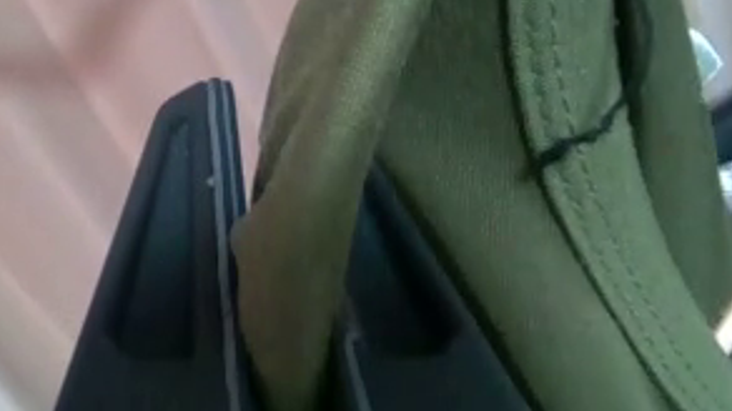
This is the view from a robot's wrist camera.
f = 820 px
Estimate how far from the lens point column 723, row 41 is. [inches]
Answer:
56.5 inches
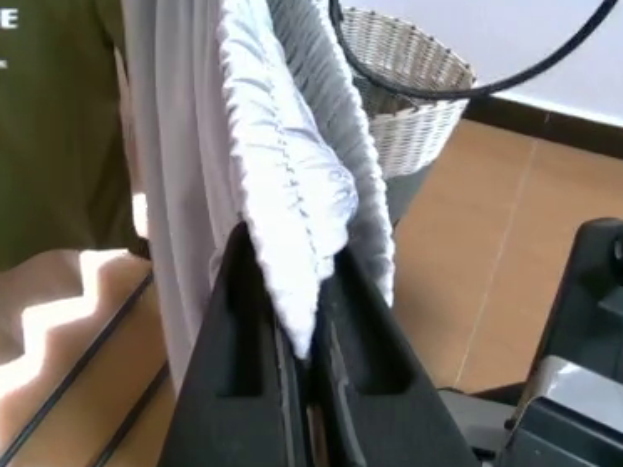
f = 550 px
Estimate how far from the lens point column 570, row 134 is. [inches]
Answer:
58.7 inches
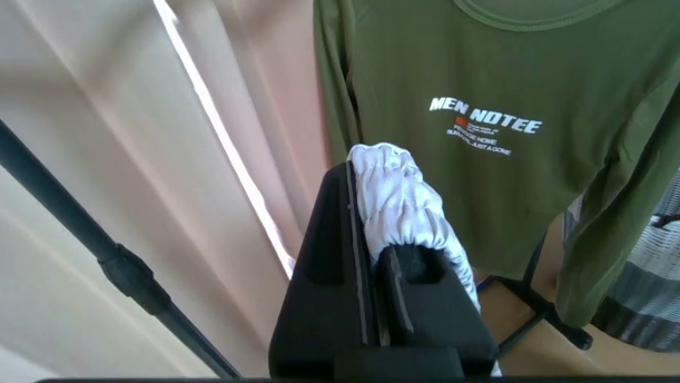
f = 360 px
Estimate how far from the lens point column 641, row 99 is. [inches]
Answer:
15.2 inches
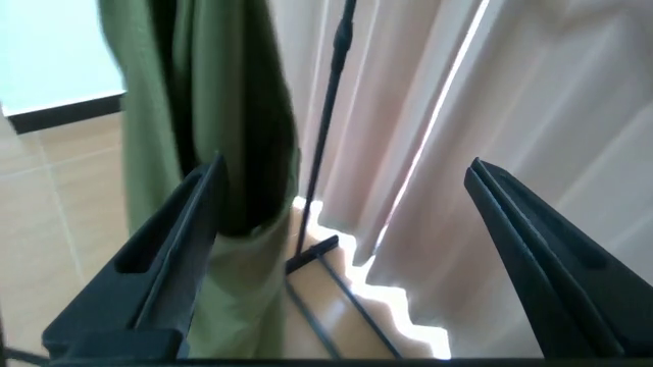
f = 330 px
Estimate how far from the lens point column 334, row 309 is. [inches]
Answer:
40.0 inches
